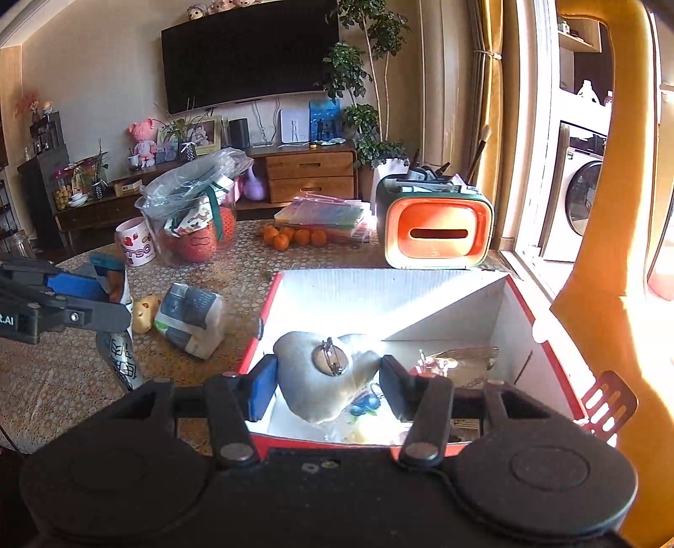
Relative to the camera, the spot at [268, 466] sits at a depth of 2.1 in.
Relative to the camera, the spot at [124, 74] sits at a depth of 62.3 in.
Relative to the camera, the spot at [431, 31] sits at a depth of 47.1 in.
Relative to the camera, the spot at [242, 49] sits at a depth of 59.4 in.
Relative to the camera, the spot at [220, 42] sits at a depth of 58.2 in.
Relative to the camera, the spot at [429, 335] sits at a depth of 15.6 in.
